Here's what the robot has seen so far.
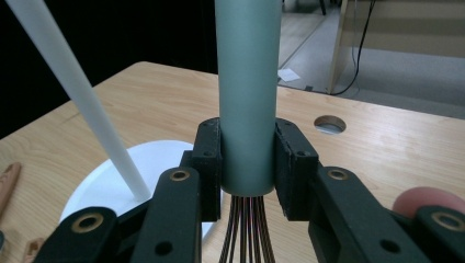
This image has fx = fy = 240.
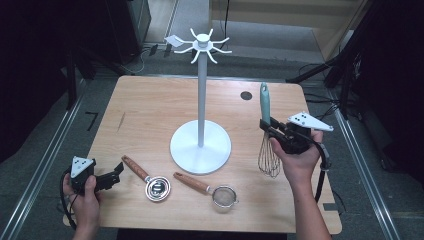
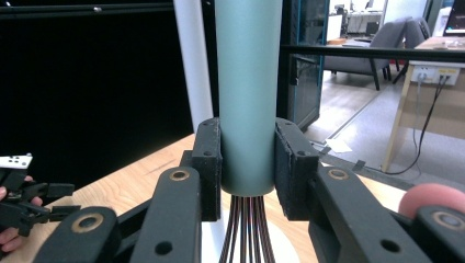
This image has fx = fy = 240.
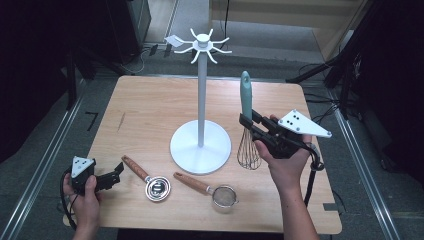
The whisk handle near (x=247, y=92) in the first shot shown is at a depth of 8.4 cm.
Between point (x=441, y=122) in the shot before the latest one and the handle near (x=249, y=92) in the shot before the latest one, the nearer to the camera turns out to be the handle near (x=249, y=92) in the shot before the latest one.
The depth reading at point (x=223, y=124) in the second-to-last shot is 9.2 cm.
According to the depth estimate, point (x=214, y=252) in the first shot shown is 25.6 cm from the camera.
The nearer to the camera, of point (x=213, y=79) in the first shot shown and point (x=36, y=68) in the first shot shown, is point (x=213, y=79) in the first shot shown.
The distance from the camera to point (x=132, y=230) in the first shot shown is 6.7 cm.
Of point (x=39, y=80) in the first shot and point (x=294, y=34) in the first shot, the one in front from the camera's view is point (x=39, y=80) in the first shot.
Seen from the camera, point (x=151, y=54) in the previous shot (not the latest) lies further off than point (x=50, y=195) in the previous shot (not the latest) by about 78.3 cm.
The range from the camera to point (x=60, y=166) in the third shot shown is 109.3 cm.
